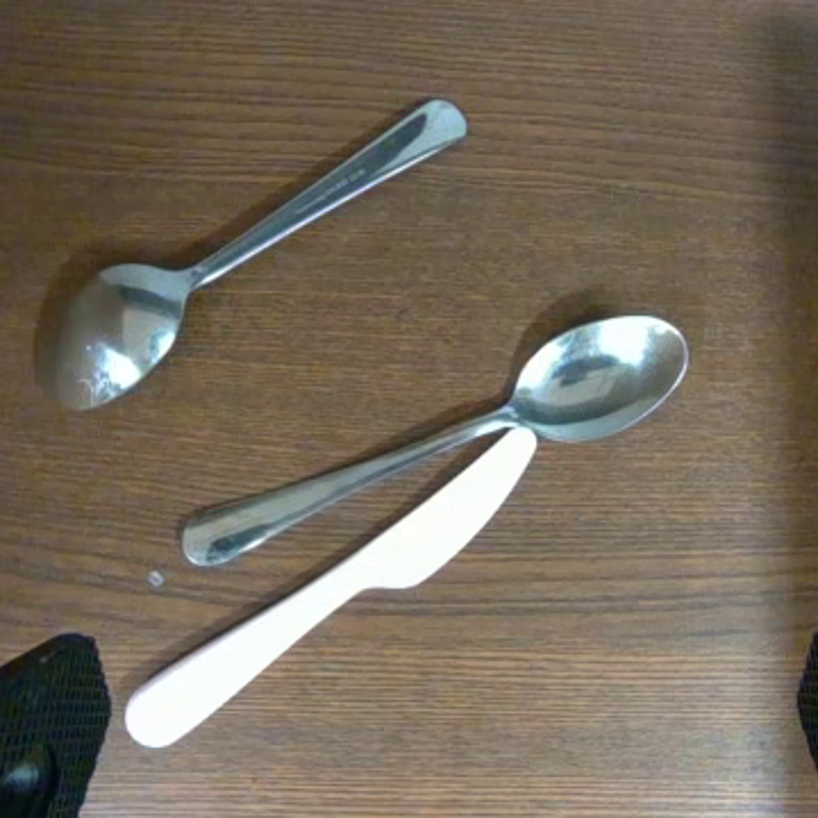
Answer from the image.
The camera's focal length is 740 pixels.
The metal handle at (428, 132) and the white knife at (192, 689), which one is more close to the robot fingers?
The white knife

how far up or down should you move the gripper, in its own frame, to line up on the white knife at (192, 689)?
Down: 5.1 inches

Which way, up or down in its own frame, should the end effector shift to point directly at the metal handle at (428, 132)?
Up

